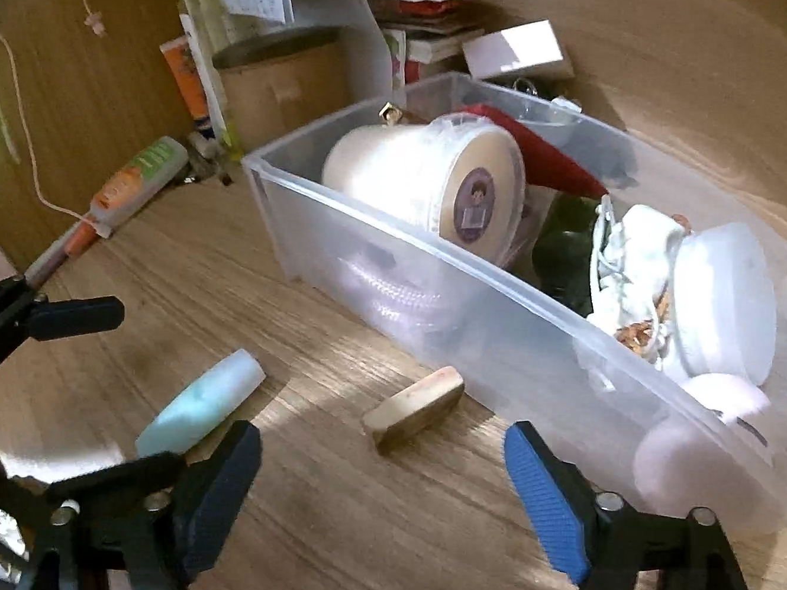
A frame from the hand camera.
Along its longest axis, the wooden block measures 0.039 m.
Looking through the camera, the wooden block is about 0.127 m away.
